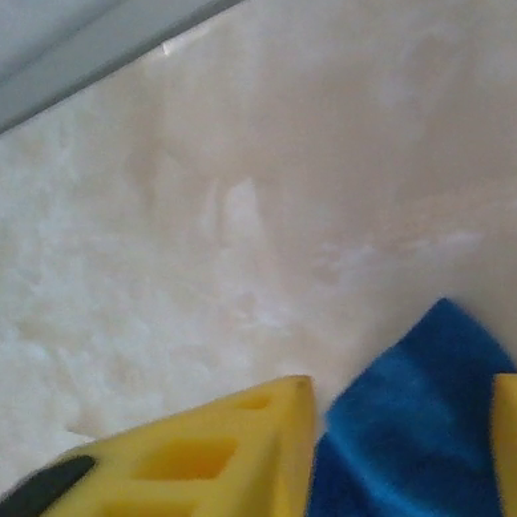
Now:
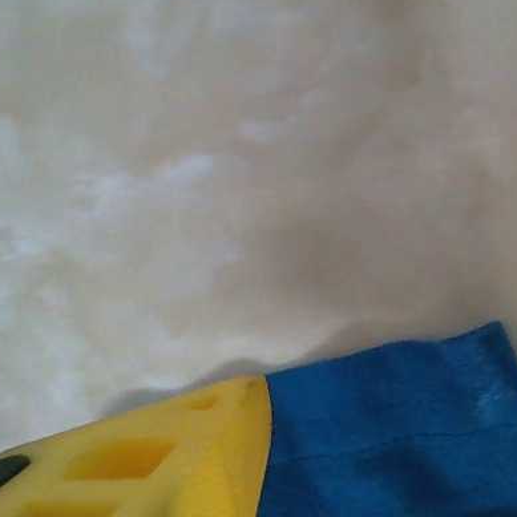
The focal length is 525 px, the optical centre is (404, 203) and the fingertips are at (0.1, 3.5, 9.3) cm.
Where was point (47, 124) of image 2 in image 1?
[289, 185]
